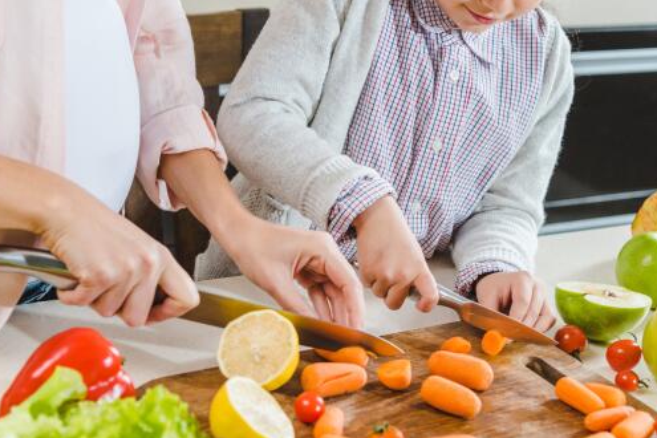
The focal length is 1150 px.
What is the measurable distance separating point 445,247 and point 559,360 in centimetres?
42

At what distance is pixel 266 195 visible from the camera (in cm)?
168

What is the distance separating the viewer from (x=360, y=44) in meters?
1.61

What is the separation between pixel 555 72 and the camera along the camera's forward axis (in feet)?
5.52

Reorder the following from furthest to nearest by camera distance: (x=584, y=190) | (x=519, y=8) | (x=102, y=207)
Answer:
(x=584, y=190) → (x=519, y=8) → (x=102, y=207)

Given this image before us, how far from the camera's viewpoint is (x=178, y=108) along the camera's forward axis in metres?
1.40

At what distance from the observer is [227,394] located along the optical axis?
3.48 feet

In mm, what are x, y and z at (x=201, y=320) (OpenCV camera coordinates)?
(-142, 113, 1291)

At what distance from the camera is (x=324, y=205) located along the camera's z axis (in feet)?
4.64

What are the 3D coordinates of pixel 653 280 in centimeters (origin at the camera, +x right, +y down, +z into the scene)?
(41, 8, 146)

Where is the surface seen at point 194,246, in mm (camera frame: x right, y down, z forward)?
(-215, 44, 1855)

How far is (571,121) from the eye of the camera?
2.82 metres

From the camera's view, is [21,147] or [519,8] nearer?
[21,147]

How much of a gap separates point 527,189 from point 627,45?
3.90 ft

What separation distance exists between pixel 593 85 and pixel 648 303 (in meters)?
1.44

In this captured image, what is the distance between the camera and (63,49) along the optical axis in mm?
1150

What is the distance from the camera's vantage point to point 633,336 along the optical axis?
1396 millimetres

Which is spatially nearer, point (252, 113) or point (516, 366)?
point (516, 366)

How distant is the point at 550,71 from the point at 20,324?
84 cm

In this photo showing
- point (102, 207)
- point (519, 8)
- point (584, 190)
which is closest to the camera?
point (102, 207)

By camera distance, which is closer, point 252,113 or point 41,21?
point 41,21

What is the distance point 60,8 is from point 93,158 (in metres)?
0.22

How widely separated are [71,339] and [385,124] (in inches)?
28.4
